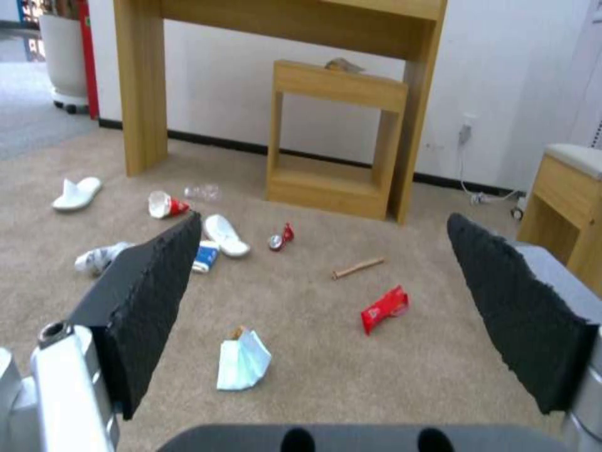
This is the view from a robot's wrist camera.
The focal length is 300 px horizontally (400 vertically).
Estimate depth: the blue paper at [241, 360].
679 mm.
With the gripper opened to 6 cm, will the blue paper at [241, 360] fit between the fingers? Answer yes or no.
No.
